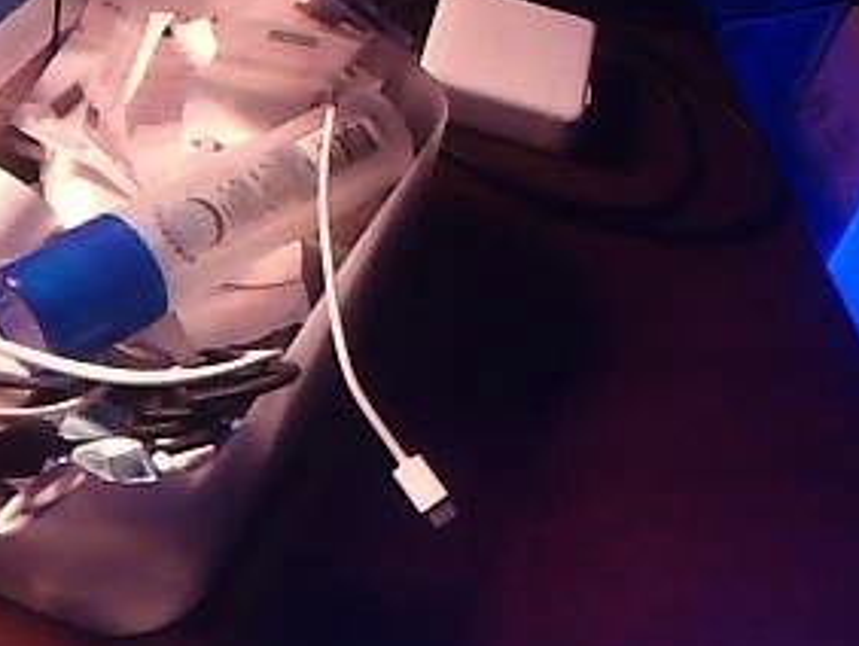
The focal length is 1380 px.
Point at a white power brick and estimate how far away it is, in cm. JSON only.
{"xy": [510, 59], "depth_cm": 63.8}
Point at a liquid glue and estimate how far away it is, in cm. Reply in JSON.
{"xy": [111, 272], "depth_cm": 41.2}
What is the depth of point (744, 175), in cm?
67.8
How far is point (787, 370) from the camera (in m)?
0.596
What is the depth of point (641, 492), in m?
0.526
